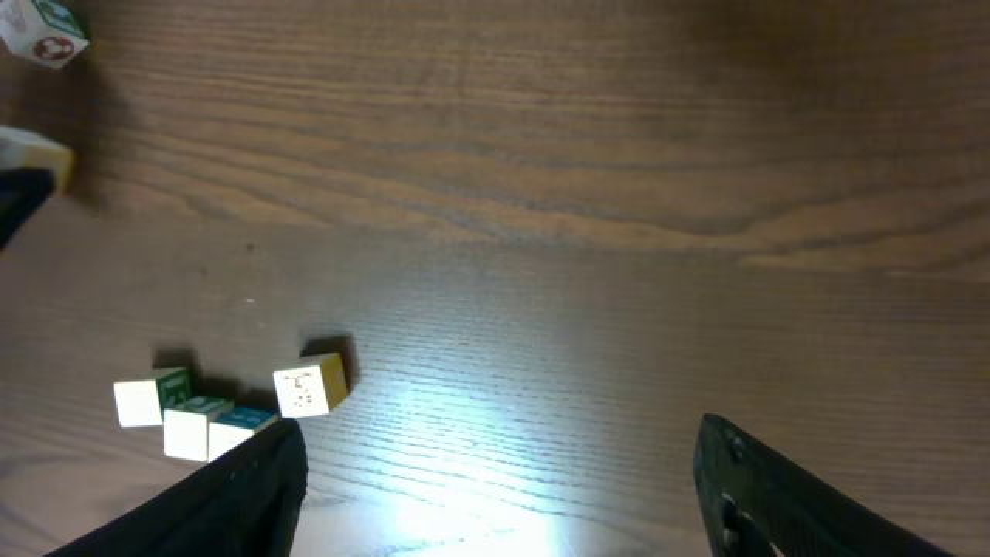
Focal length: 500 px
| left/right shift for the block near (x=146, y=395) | Left by 21.8 cm. |
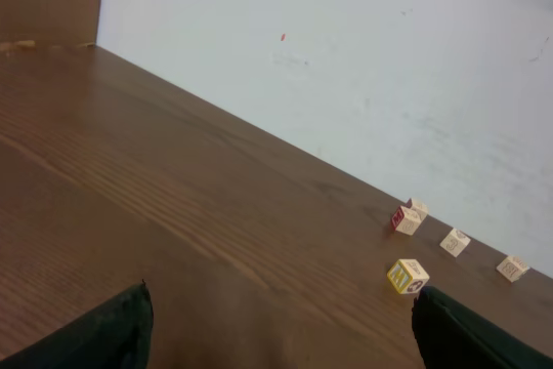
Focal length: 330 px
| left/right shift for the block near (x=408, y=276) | Right by 14.6 cm. |
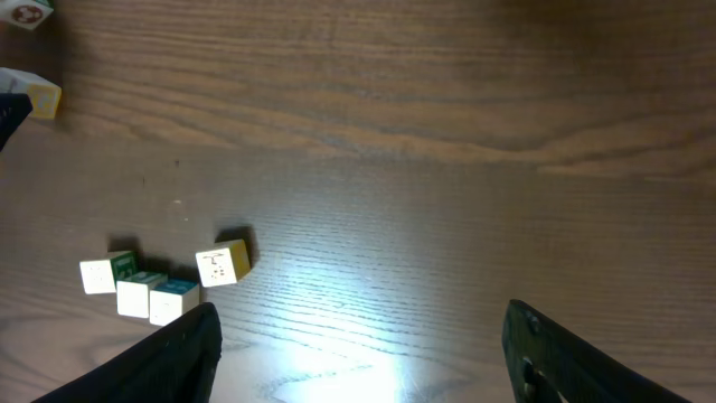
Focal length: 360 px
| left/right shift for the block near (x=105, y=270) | Left by 21.6 cm. |
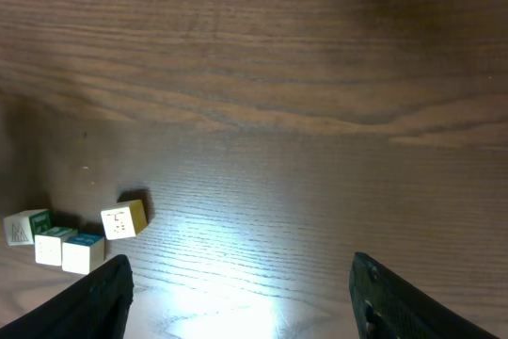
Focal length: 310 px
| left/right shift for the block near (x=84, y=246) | Left by 15.2 cm. |
